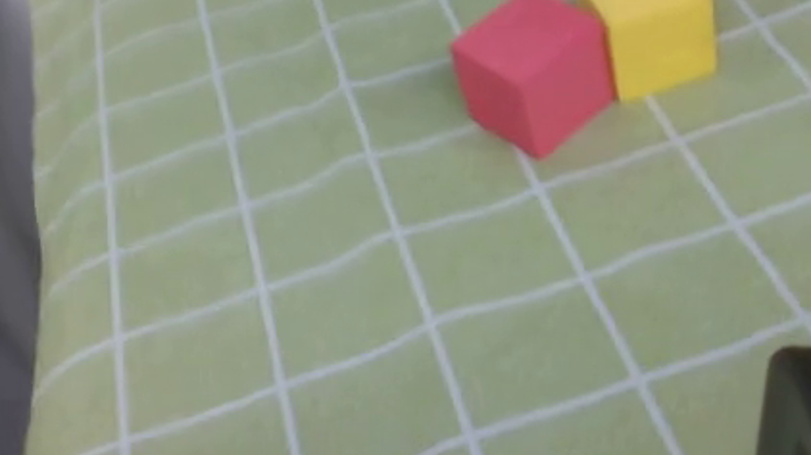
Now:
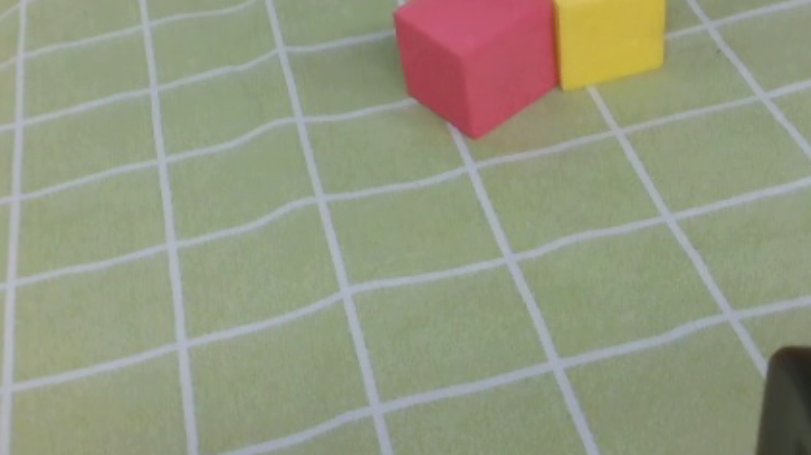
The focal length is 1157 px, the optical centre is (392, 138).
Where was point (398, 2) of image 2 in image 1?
[453, 30]
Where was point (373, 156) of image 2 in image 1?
[443, 185]
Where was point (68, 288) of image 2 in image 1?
[170, 339]
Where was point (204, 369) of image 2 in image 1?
[305, 408]
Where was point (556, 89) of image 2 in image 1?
[614, 102]
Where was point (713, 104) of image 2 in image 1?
[770, 105]
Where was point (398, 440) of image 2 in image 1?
out of view
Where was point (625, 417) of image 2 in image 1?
[708, 427]
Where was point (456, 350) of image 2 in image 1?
[540, 372]
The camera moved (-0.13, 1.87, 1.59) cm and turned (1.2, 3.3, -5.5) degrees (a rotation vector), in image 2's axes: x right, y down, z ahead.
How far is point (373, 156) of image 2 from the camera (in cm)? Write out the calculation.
In image 1: (443, 185)
Lens distortion: small
Corrected for the turn = (443, 185) rotated by (-1.2, -3.3, 5.5) degrees = (371, 211)
Shift in y = 211 - 156 = 55 px
Pixels from centre = 211 - 138 = 73 px
Depth = (focal length × move down - pixels from centre × move ahead) / shift = (1157 × 1.87 - 73 × 1.59) / 55 = (2163.59 - 116.07) / 55 = 2047.52 / 55 = 37.2 cm
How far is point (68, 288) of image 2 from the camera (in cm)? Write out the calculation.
In image 1: (170, 339)
Lens distortion: small
Corrected for the turn = (170, 339) rotated by (-1.2, -3.3, 5.5) degrees = (79, 341)
Shift in y = 341 - 288 = 53 px
Pixels from centre = 341 - 138 = 203 px
Depth = (focal length × move down - pixels from centre × move ahead) / shift = (1157 × 1.87 - 203 × 1.59) / 53 = (2163.59 - 322.77) / 53 = 1840.82 / 53 = 34.7 cm
